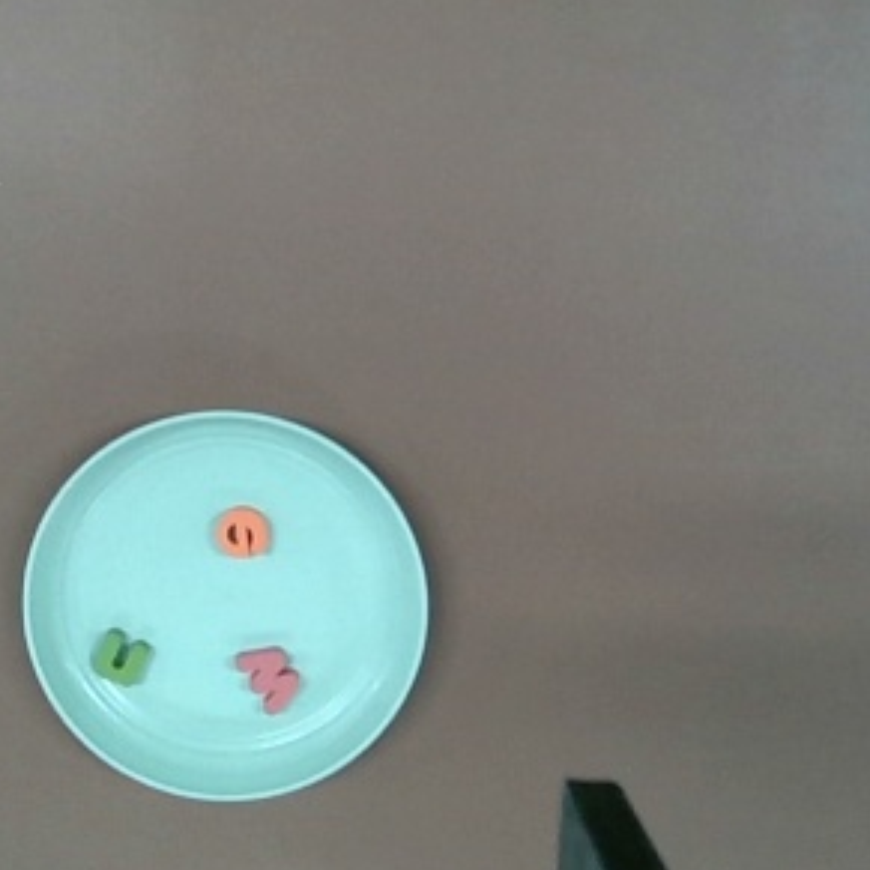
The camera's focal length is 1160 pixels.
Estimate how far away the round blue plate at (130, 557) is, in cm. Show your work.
Real size ≈ 19.7 cm
Edge pixels: (25, 606), (426, 606)
Size in pixels = 426 − 25 = 401 px
Distance from the camera = focal length × real size / size in pixels = 1160 × 19.7 / 401 = 57.0 cm
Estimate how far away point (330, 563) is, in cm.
57.9
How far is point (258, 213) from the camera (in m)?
0.56
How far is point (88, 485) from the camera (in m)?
0.57
